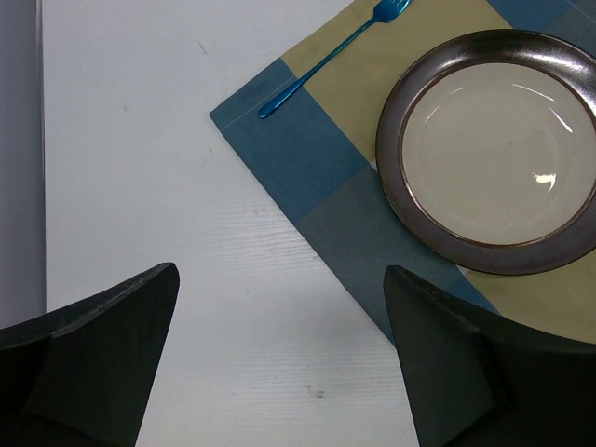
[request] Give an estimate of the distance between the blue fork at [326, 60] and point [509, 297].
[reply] 28.9 centimetres
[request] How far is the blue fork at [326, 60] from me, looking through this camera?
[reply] 37.1 centimetres
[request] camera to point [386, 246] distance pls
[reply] 34.6 centimetres
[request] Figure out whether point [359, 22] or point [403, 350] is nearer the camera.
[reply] point [403, 350]
